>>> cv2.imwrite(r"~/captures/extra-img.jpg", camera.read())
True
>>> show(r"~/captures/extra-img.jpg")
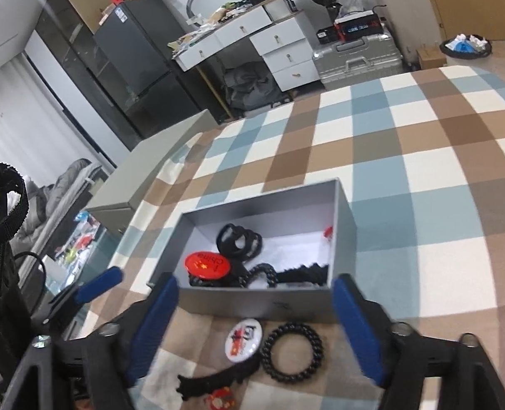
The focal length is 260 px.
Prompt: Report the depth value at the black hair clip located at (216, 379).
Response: The black hair clip located at (216, 379) sits about 17.9 centimetres away.

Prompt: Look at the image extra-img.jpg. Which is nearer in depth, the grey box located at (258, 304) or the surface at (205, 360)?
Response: The grey box located at (258, 304) is closer.

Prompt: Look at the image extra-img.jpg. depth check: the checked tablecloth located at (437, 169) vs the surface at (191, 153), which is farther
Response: The surface at (191, 153) lies farther out.

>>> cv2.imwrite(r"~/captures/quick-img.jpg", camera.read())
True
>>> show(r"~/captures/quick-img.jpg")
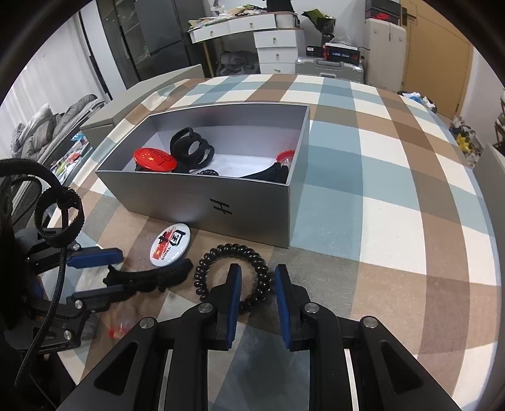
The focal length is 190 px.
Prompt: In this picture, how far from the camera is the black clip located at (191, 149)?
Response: That's 18.4 centimetres.

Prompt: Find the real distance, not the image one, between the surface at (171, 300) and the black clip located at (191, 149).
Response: About 14.5 centimetres, straight-line.

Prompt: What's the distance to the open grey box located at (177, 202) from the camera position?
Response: Roughly 13.2 centimetres from the viewpoint.

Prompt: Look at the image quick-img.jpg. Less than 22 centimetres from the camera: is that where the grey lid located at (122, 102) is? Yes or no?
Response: no

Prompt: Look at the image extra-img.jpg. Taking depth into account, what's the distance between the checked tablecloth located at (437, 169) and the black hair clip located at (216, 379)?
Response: Best guess: 29.4 centimetres.

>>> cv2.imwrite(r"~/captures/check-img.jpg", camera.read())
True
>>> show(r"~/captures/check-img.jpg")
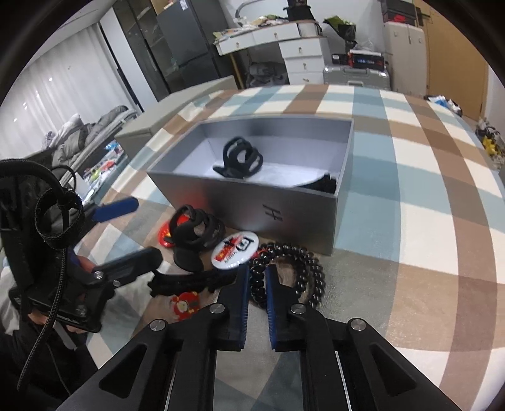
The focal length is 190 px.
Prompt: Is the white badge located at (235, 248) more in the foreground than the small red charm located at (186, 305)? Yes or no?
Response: no

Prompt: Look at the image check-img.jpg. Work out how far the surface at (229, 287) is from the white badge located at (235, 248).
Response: Around 5.7 centimetres.

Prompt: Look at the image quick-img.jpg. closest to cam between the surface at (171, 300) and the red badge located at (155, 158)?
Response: The surface at (171, 300) is closer to the camera.

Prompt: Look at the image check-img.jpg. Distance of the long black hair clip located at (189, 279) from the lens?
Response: It's 14.6 centimetres away.

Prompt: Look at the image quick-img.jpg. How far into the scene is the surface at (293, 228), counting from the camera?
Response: Approximately 13.7 centimetres.

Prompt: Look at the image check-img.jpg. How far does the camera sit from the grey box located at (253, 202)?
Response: 13.2 centimetres or so.

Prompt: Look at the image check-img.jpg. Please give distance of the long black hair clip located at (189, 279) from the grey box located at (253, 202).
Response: Best guess: 8.1 centimetres.

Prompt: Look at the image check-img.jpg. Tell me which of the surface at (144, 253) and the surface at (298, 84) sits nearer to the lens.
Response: The surface at (144, 253) is closer to the camera.

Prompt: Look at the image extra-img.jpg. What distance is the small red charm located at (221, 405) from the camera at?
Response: Looks like 15.5 centimetres.

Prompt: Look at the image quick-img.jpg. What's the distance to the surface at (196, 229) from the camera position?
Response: About 15.9 centimetres from the camera.

